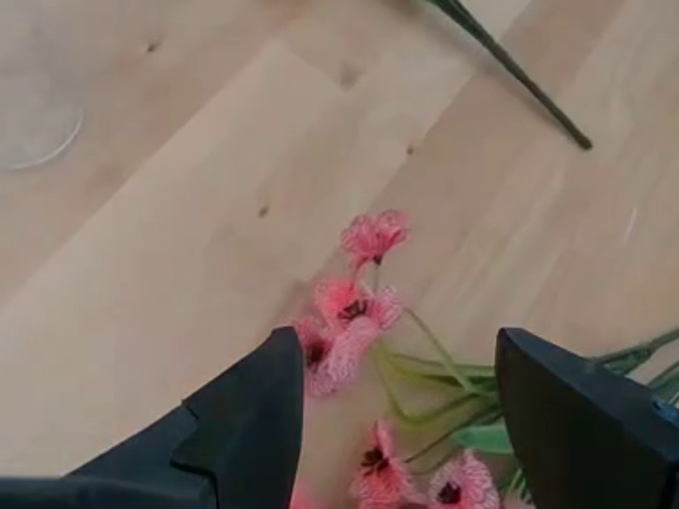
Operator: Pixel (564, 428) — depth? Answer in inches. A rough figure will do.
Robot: 3 in
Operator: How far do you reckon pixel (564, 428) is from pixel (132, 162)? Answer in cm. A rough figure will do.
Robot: 24 cm
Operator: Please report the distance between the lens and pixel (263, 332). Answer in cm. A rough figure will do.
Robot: 26 cm
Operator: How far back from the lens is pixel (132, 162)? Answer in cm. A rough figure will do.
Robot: 27 cm
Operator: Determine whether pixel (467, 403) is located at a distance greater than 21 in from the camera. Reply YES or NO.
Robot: NO
